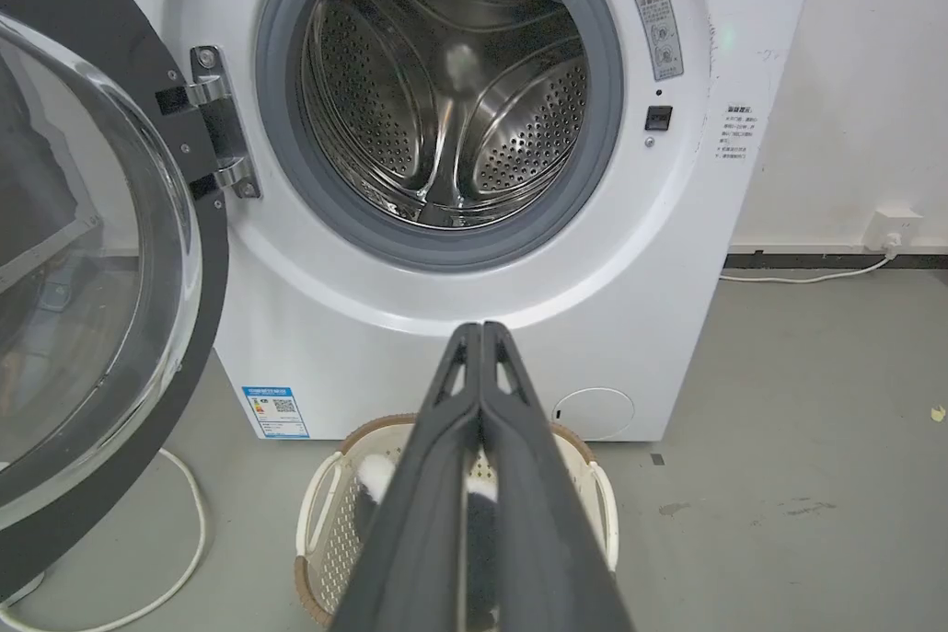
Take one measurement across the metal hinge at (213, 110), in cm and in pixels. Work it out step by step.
Real size: about 14.0 cm
Opposite edges: (195, 47), (239, 197)
Size in the image = sqrt((239 - 195)^2 + (197 - 47)^2) = 156 px
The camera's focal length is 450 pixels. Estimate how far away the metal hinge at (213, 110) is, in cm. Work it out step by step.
Depth = focal length * real size / size in the image = 450 * 14.0 / 156 = 40.4 cm
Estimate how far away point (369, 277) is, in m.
0.53
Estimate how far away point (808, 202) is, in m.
1.01
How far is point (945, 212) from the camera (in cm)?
100.8
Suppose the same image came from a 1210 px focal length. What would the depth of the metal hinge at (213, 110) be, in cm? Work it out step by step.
Depth = focal length * real size / size in the image = 1210 * 14.0 / 156 = 108.6 cm
